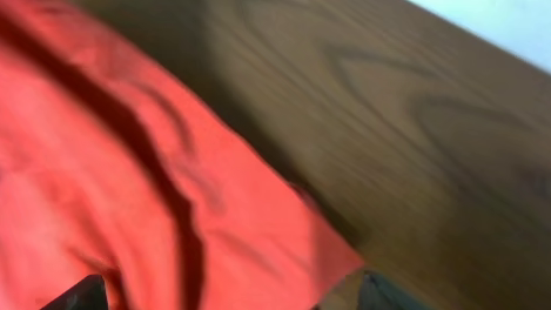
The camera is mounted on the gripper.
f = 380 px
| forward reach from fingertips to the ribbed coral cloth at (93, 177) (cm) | 16.1 |
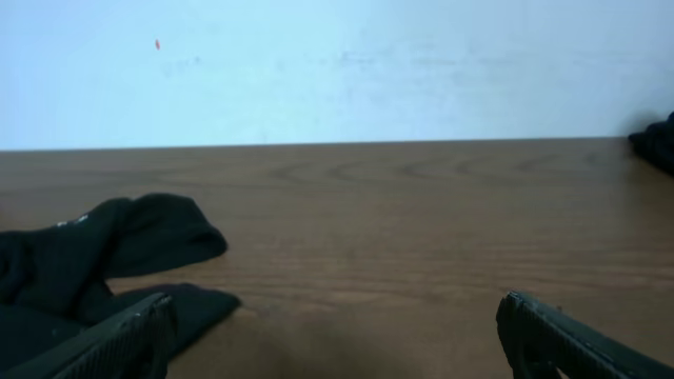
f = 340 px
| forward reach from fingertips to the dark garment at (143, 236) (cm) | 23.3 |
